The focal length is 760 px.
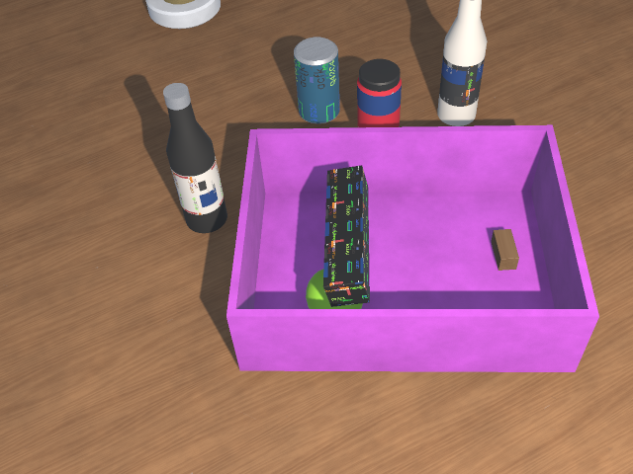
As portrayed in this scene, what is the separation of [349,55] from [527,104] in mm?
312

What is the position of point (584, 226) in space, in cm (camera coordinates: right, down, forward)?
(36.7, -1.4, 103.6)

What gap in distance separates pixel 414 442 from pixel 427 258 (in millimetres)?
262

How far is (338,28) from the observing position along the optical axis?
53.20 inches

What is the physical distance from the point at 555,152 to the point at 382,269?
0.267 m

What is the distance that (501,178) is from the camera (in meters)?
1.060

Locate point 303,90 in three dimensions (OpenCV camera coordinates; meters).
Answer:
(-0.020, -0.223, 1.146)

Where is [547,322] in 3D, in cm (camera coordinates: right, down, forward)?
(24.9, 9.2, 81.5)

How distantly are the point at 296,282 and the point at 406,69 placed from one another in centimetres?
47.2

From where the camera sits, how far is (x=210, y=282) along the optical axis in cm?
100.5

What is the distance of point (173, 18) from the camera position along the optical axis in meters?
1.351

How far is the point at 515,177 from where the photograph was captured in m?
1.058

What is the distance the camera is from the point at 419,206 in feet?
3.507

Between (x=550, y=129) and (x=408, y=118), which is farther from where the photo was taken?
(x=408, y=118)

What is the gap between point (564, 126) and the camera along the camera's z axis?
116.3 centimetres

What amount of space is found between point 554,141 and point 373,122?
260 millimetres

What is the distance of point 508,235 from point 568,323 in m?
0.206

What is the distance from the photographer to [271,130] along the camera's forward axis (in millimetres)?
1012

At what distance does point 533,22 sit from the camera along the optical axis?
133.5 centimetres
